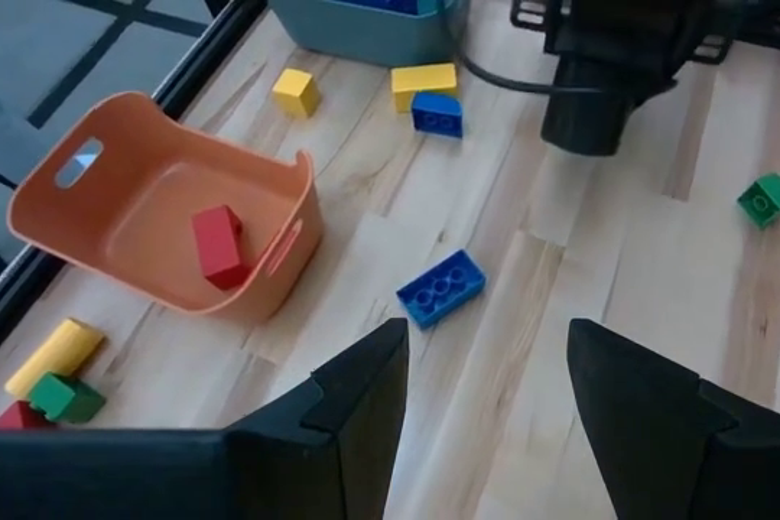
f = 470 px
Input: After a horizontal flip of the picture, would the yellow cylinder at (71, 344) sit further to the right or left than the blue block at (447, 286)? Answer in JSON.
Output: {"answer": "right"}
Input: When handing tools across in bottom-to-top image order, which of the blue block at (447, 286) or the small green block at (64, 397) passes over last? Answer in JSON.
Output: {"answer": "the blue block"}
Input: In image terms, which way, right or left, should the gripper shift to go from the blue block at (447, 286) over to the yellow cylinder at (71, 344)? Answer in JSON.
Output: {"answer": "left"}
